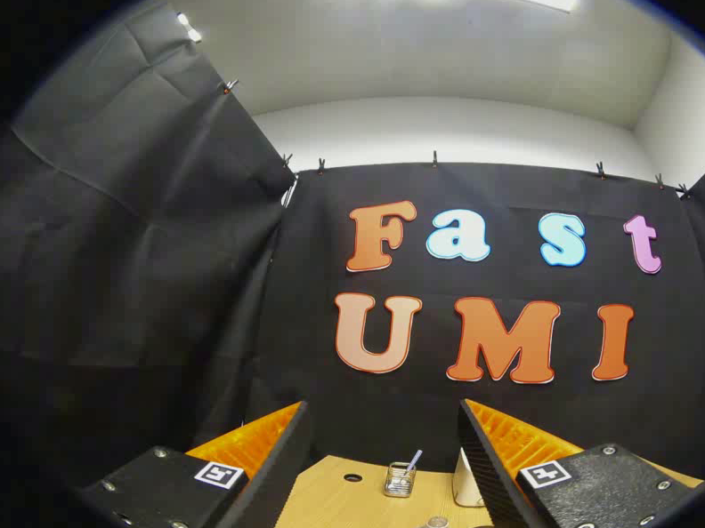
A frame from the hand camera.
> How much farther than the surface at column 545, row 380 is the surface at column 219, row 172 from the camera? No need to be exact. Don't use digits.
Two hundred four millimetres.
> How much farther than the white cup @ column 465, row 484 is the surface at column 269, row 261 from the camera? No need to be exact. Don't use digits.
Six hundred eighty-five millimetres.
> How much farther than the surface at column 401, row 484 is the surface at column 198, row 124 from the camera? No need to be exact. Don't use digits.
One hundred seventy millimetres.
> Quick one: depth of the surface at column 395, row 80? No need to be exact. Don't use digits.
One thousand five hundred ninety-six millimetres.
